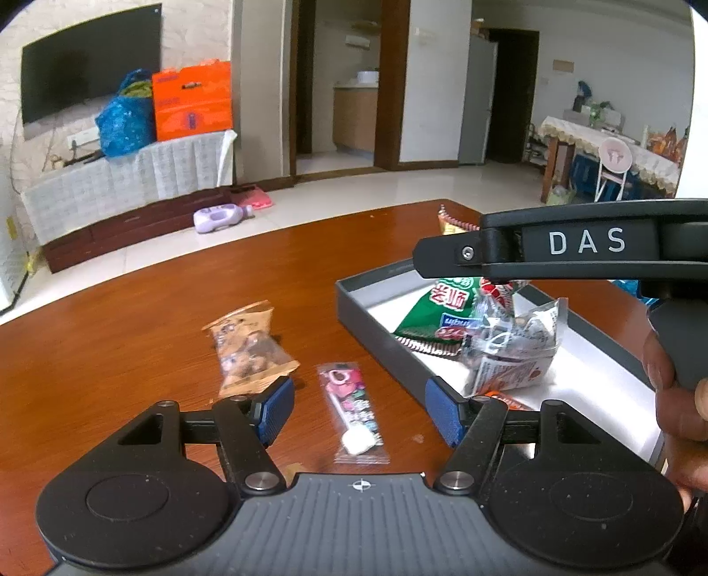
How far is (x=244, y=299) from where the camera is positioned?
1.112 feet

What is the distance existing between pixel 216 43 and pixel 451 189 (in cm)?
205.5

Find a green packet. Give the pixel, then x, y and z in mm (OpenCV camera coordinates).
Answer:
(436,312), at (64, 12, 268)

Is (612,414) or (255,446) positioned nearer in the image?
(255,446)

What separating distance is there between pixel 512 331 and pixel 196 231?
66.31 inches

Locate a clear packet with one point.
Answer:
(513, 349)

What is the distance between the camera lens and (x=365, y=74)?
9.301 ft

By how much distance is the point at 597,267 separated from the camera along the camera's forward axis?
0.256 ft

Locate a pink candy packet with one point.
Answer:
(354, 409)

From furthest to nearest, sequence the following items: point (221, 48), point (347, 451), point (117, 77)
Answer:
1. point (221, 48)
2. point (117, 77)
3. point (347, 451)

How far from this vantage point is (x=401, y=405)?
24.1cm

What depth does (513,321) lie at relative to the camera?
218 millimetres

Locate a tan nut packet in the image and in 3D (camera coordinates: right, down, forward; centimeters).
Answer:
(248, 349), at (-8.3, 4.0, 24.0)

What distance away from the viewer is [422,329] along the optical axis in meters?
0.285

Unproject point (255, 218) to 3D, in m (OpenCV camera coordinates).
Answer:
(-0.564, -0.430, 1.718)

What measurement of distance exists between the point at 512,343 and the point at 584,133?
2.706 meters

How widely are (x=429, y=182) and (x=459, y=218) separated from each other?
228.0 centimetres

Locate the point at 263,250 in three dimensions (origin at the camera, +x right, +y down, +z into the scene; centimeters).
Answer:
(-12.7, -6.4, 43.2)

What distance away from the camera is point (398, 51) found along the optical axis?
7.279 ft

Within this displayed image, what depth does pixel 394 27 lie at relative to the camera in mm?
2109

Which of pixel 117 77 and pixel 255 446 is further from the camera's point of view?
pixel 117 77

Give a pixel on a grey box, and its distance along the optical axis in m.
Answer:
(367, 319), 0.268 m
